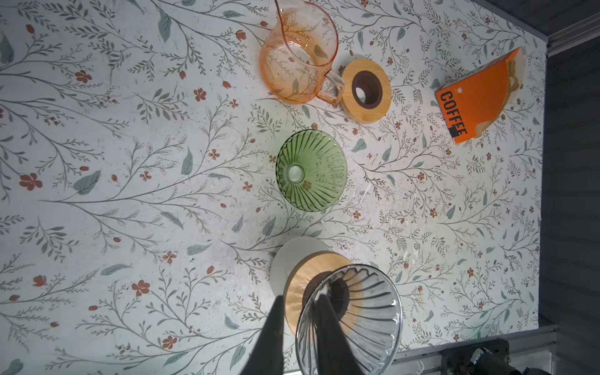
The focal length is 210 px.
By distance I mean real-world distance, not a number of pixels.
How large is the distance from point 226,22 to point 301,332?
37.9 cm

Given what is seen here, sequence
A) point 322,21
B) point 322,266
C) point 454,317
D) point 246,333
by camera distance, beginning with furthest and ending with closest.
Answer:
point 454,317
point 246,333
point 322,21
point 322,266

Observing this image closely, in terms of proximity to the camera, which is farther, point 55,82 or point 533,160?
point 533,160

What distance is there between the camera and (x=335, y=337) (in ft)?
0.23

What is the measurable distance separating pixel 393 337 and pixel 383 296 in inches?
1.45

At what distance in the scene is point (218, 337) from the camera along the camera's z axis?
0.30m

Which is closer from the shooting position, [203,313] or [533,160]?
[203,313]

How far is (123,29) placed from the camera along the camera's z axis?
0.873ft

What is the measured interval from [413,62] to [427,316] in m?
0.47

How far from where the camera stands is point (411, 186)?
41.2 cm

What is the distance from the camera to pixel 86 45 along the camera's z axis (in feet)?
0.83

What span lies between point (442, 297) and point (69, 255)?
1.993ft

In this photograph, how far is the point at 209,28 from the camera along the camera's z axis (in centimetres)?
29.9

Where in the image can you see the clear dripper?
[357, 318]

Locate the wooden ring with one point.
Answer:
(366, 91)

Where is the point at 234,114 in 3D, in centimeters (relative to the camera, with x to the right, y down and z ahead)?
(-9.6, -9.9, 30.8)

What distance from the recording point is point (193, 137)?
291 millimetres

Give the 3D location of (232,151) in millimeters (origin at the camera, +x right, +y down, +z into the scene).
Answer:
(-99, -49, 307)

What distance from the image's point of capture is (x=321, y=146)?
0.929ft
